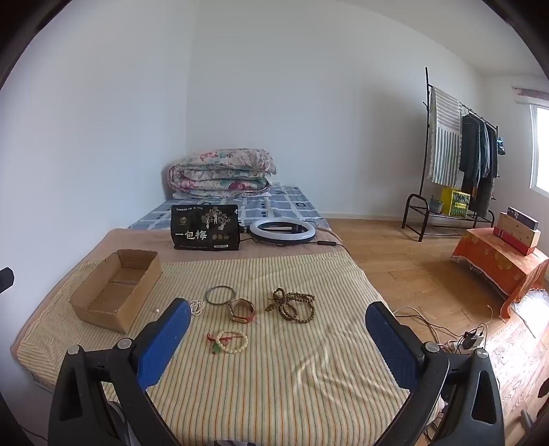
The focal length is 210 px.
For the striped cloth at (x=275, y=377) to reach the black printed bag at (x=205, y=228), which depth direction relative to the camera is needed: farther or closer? farther
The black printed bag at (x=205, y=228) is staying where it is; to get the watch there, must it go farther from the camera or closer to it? farther
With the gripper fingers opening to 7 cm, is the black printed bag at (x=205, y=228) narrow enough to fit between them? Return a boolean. false
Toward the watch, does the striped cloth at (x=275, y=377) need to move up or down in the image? up
